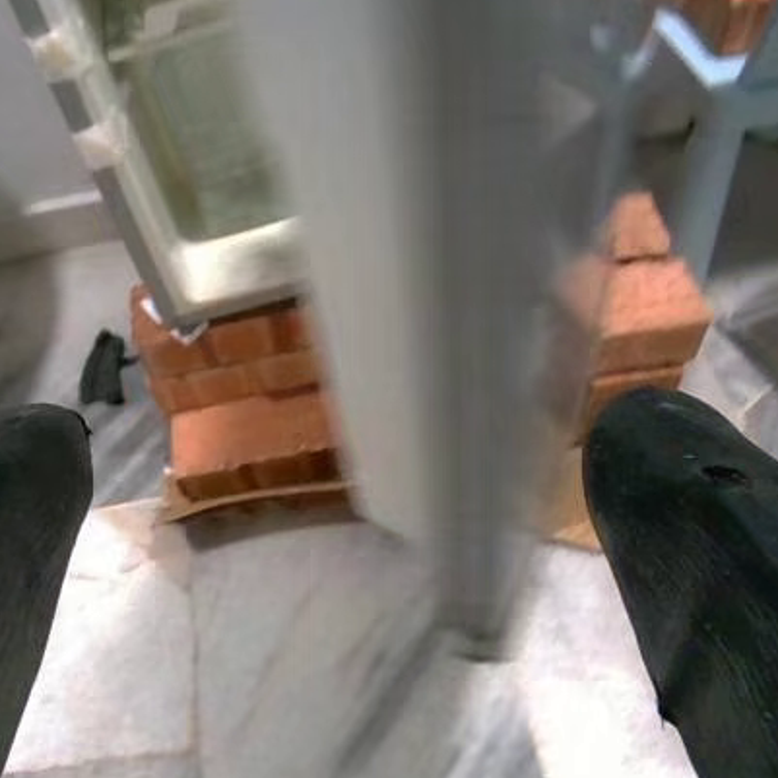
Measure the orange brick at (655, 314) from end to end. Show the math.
Actual size ≈ 9.6 cm
Edges: (605, 319), (709, 309)
Apparent size = √((709 - 605)² + (319 - 309)²) = 104 px
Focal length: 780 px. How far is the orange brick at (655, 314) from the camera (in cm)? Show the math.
Depth = focal length · actual size / apparent size = 780 · 9.6 / 104 = 72.0 cm
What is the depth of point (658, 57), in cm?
84.7
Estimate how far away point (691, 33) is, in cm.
82.5
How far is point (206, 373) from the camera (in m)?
0.902
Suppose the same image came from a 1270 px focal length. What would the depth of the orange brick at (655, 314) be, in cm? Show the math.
Depth = focal length · actual size / apparent size = 1270 · 9.6 / 104 = 117.2 cm
